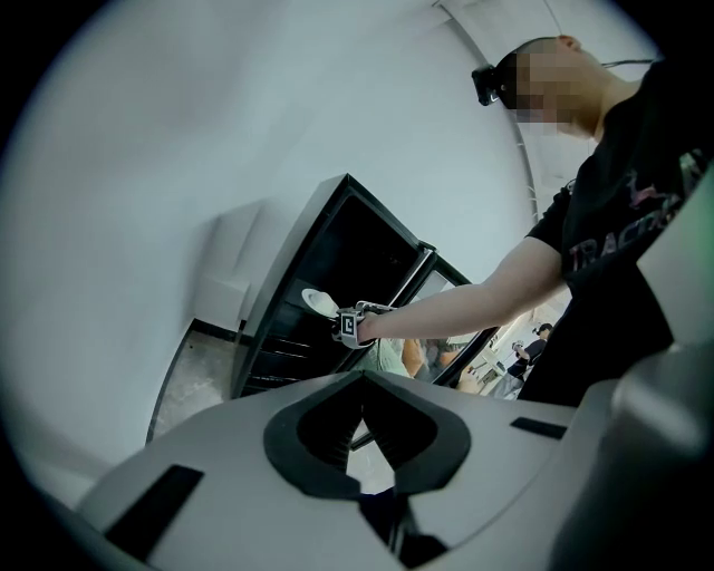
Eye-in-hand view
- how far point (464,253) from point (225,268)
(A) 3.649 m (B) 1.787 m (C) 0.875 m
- B
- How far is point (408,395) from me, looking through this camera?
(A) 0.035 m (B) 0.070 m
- B
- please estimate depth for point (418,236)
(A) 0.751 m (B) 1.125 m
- B
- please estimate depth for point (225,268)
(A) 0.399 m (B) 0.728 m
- B
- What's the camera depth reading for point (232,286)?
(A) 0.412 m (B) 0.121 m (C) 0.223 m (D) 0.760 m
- D
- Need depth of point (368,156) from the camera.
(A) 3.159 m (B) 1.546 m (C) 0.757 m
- C
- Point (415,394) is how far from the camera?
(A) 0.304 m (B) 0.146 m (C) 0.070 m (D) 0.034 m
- C
